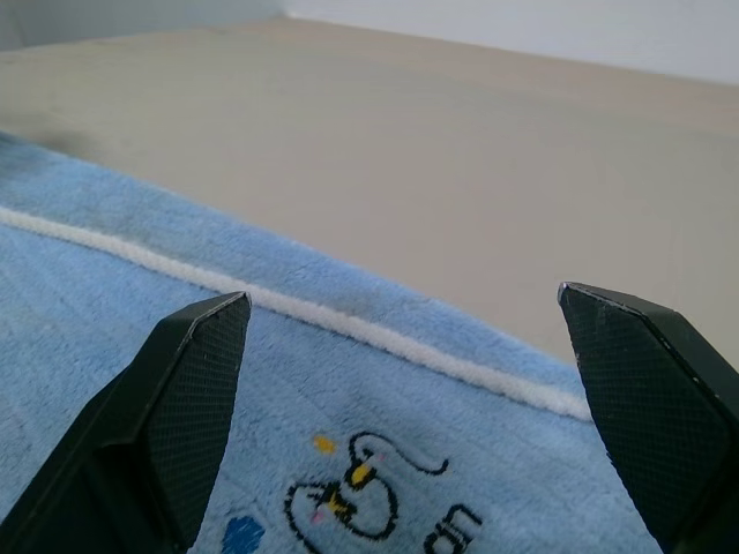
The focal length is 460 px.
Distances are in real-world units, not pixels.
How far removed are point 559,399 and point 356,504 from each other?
7.1 cm

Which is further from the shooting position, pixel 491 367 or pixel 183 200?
pixel 183 200

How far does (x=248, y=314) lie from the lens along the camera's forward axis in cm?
10.5

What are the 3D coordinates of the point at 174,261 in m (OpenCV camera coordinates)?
(-0.085, -0.007, 0.205)

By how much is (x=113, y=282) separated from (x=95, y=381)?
0.057m

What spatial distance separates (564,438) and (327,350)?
0.268ft

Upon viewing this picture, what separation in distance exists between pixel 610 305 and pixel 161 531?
0.274 ft

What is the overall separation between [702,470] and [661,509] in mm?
12

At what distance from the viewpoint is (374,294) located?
0.184 metres

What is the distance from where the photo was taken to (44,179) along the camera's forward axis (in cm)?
27.4

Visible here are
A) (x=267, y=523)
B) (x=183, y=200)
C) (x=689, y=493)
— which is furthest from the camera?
(x=183, y=200)

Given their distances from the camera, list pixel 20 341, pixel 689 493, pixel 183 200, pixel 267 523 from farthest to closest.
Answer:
1. pixel 183 200
2. pixel 20 341
3. pixel 267 523
4. pixel 689 493

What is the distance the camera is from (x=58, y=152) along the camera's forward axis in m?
0.319

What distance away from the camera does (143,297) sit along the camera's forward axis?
0.186 meters

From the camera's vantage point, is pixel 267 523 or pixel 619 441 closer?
pixel 619 441

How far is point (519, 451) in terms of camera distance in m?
0.131

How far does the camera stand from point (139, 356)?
0.232 ft

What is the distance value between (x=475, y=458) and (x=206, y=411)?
0.084 metres

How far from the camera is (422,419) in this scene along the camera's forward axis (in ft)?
0.464

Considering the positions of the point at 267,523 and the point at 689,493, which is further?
the point at 267,523

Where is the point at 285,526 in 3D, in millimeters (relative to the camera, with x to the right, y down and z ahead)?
(-20, 65, 117)

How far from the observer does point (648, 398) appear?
73mm

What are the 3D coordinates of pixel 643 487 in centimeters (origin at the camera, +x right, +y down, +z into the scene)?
(4.6, 3.4, 7.3)
